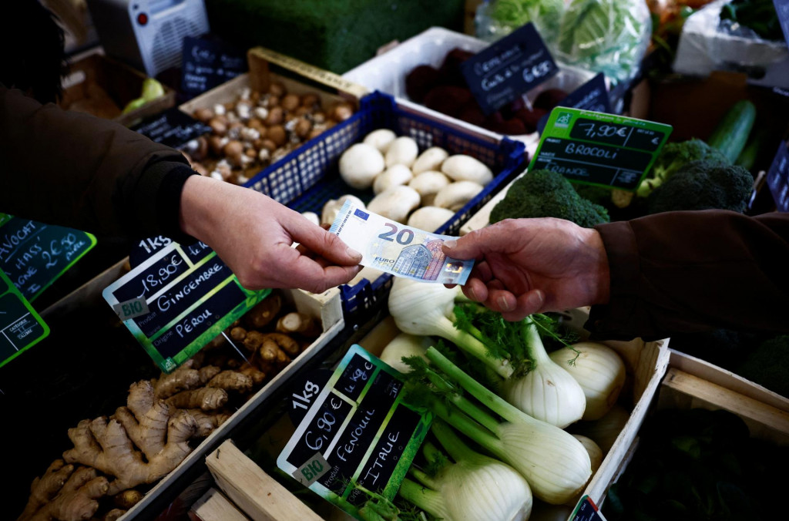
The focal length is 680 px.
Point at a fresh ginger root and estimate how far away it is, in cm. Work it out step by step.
Pixel: (145, 432)
Edge pixels: (65, 459), (196, 421)
Apparent span = √((196 - 65)² + (459 - 421)²) = 136 px
Physical span ≈ 12.1 cm
Depth = focal length · physical span / apparent span = 680 · 12.1 / 136 = 60.5 cm
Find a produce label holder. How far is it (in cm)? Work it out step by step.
Pixel: (179, 302)
Edge pixels: (119, 315), (270, 290)
Apparent span = √((270 - 119)² + (315 - 290)²) = 153 px
Physical span ≈ 14.5 cm
Depth = focal length · physical span / apparent span = 680 · 14.5 / 153 = 64.4 cm
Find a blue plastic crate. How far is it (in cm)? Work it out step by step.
Pixel: (325, 178)
Edge pixels: (244, 186), (522, 142)
Apparent span = √((522 - 244)² + (186 - 142)²) = 281 px
Physical span ≈ 39.8 cm
Depth = focal length · physical span / apparent span = 680 · 39.8 / 281 = 96.3 cm
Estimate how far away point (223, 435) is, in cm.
63.3
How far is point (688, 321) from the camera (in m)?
0.59
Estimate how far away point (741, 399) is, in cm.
66.6
